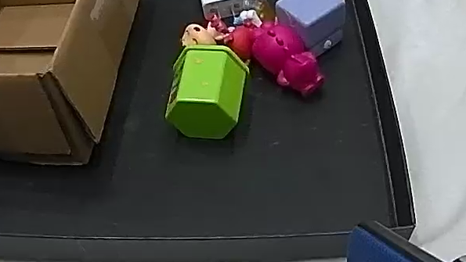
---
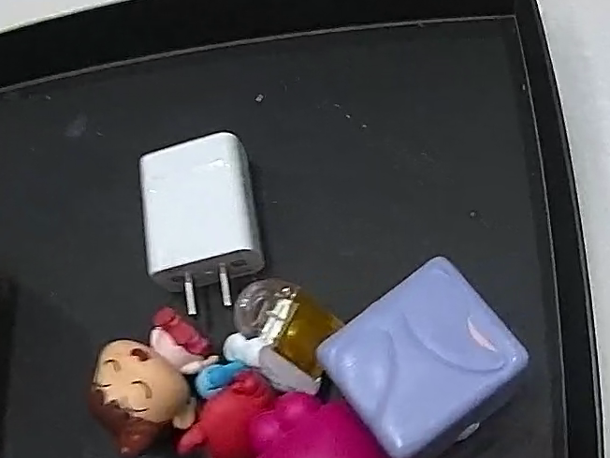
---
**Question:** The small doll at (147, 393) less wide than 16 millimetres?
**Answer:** No

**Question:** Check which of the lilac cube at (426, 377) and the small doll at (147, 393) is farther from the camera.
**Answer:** The small doll

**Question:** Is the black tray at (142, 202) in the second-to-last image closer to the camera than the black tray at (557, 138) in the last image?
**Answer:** No

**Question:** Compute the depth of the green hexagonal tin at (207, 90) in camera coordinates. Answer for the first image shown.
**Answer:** 393 millimetres

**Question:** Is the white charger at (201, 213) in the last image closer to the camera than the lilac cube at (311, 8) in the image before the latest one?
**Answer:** Yes

